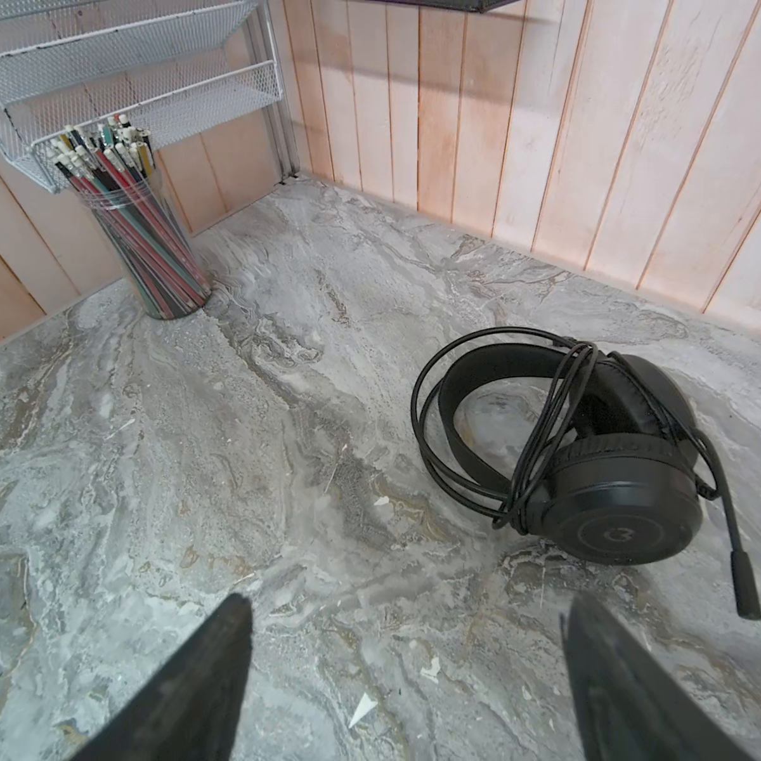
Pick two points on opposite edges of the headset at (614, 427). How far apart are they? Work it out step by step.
Physical span ≈ 14.1 cm
Endpoints: (569, 553), (640, 357)
Span in pixels = √((640 - 569)² + (553 - 357)²) = 208 px
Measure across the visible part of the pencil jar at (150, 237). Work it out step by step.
Physical span ≈ 7.1 cm
Endpoints: (119, 256), (177, 222)
Span in pixels = √((177 - 119)² + (256 - 222)²) = 67 px
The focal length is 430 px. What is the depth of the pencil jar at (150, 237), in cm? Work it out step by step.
Distance = focal length · physical span / span in pixels = 430 · 7.1 / 67 = 45.6 cm
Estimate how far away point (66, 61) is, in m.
0.431
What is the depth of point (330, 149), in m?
0.739
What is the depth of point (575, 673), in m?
0.090
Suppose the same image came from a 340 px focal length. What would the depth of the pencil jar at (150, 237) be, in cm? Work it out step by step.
Distance = focal length · physical span / span in pixels = 340 · 7.1 / 67 = 36.0 cm
